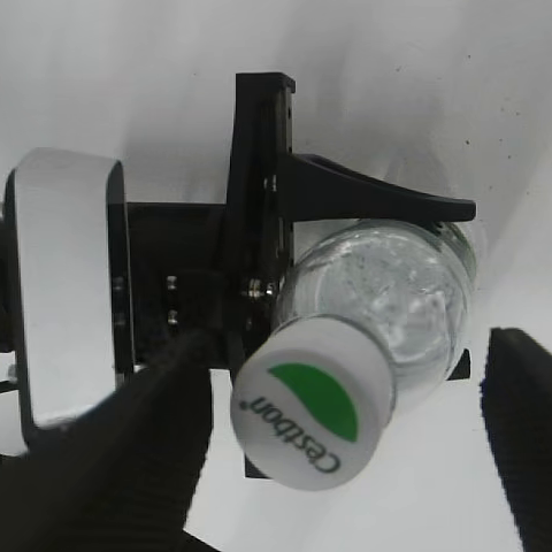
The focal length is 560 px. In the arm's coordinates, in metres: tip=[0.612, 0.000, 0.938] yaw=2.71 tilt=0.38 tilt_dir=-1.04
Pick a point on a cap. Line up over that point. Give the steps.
Cap: pixel (312, 401)
Going straight down, the gripper lands at: (349, 373)
Offset right in the image: about -0.002 m
Offset up in the image: about 0.001 m
Image right, in the arm's axes = (cos(yaw), sin(yaw)) = (cos(2.71), sin(2.71)) = (-0.908, 0.418)
Image up, in the arm's axes = (-sin(yaw), cos(yaw)) = (-0.418, -0.908)
Move = offset right * image right + offset up * image up = -0.002 * (-0.908, 0.418) + 0.001 * (-0.418, -0.908) = (0.001, -0.002) m
New position = tip + move = (0.612, 0.000) + (0.001, -0.002) = (0.613, -0.002) m
Distance to move = sqrt(0.001^2 + (-0.002)^2) = 0.002 m
Lined up already (within 0.02 m)? 0.002 < 0.02, so yes
